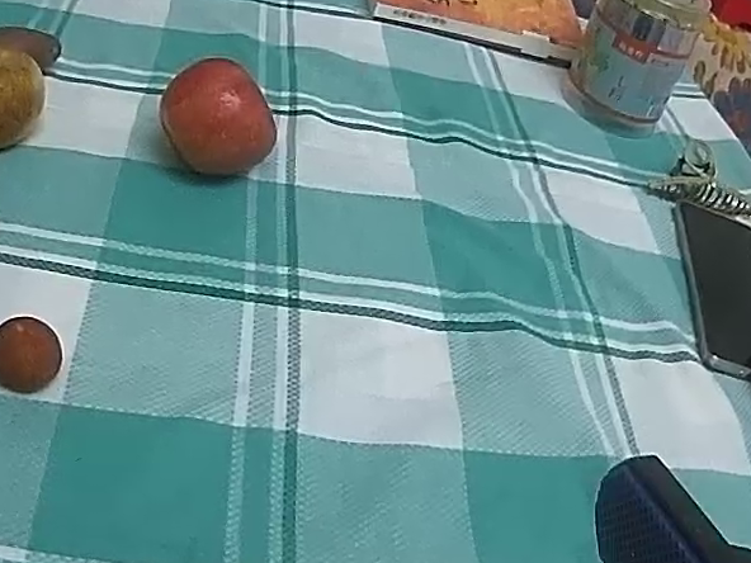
Operator: With x increasing rightward, is the step dx from the red apple to the image centre positive?
Robot: yes
Operator: To find the red apple in a copy of this photo flipped top-to-bottom, should you look on the left or right?
Robot: left
